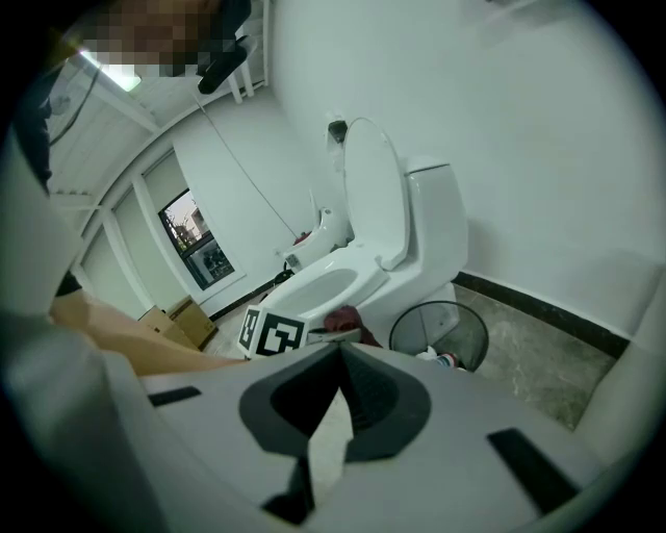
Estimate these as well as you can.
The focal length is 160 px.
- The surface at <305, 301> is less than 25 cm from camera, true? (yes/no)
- no
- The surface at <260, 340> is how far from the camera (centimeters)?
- It's about 16.8 cm away.
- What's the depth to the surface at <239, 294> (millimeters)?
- Close to 2014 mm.
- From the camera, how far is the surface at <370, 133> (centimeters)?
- It's 34.9 cm away.
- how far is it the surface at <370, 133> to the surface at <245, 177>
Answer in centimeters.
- Somewhere around 201.9 cm.
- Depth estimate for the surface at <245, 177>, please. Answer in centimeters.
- It's roughly 168.6 cm from the lens.
